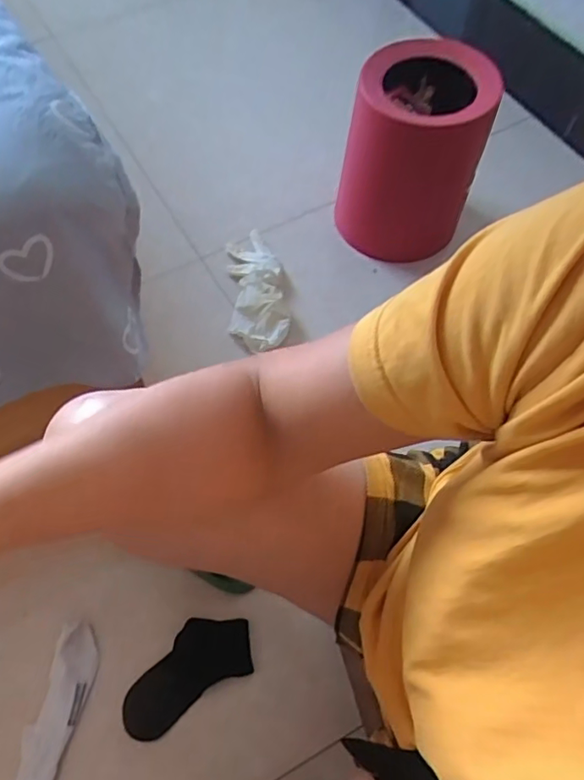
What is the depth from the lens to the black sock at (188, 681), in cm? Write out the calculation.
Edges: (122, 715), (248, 626)
Actual size parallel to the image plane ≈ 20.4 cm
Size in the image = √((248 - 122)² + (715 - 626)²) = 154 px
Focal length ≈ 560 px
Depth = focal length × actual size / size in the image = 560 × 20.4 / 154 = 74.2 cm
